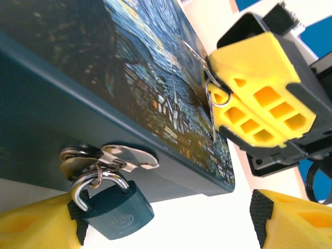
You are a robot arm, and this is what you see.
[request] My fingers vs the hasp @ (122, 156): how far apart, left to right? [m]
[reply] left 0.015 m
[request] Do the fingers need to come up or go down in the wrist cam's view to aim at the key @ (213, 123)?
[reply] up
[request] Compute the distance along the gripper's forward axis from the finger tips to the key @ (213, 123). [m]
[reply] 0.031 m
